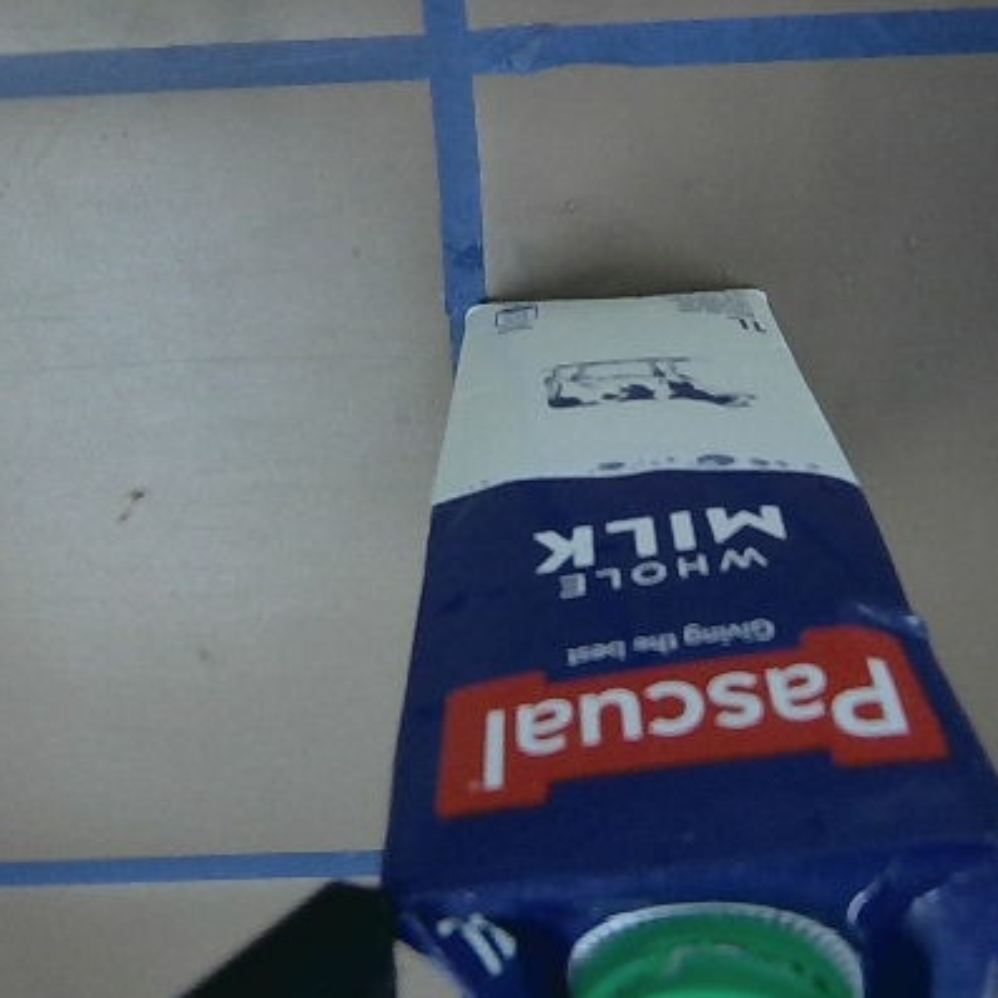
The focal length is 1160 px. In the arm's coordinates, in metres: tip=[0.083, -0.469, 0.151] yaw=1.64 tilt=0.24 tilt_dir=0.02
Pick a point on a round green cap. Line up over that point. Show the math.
Round green cap: pixel (702, 961)
Spot straight below the gripper: (651, 445)
Gap right in the picture ≈ -0.001 m
Gap up in the picture ≈ 0.022 m (as if seen from straight overhead; perspective puts the point's pixel below the landing spot)
Picture right, in the arm's axes = (cos(yaw), sin(yaw)) = (cos(1.64), sin(1.64)) = (-0.069, 0.998)
Picture up, in the arm's axes = (-sin(yaw), cos(yaw)) = (-0.998, -0.069)
Move = gap right × picture right + gap up × picture up = -0.001 × (-0.069, 0.998) + 0.022 × (-0.998, -0.069) = (-0.022, -0.003) m
Target = tip + move = (0.083, -0.469) + (-0.022, -0.003) = (0.061, -0.472) m
Distance to move = √((-0.022)² + (-0.003)²) = 0.022 m
Lined up to begin with (within 0.02 m)? 0.022 ≥ 0.02, so no
